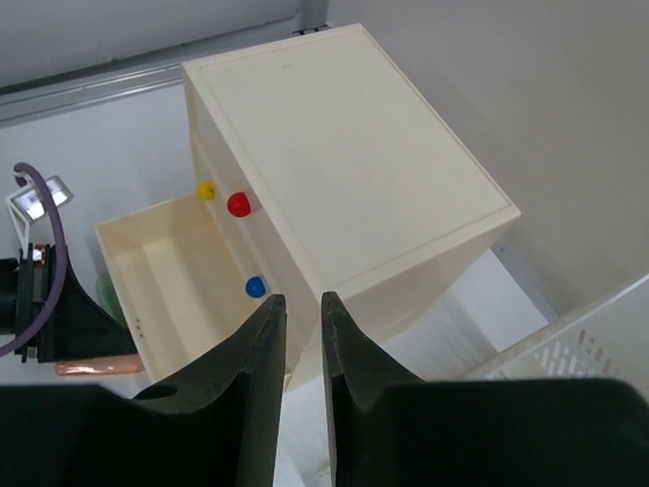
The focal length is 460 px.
1. Checking: how far is the spot at column 154, row 226 from my camera right now?
19.9 inches.
2. What's the distance to the spot at column 381, row 11 from the camera position?
It's 26.4 inches away.
3. Need depth of the spot at column 397, row 156 from the camera.
Maybe 13.4 inches.
4. How far is the spot at column 495, row 5 from where the picture was taken?
Around 19.9 inches.
5. How far from the camera would you say the spot at column 482, row 299 is?
About 22.5 inches from the camera.
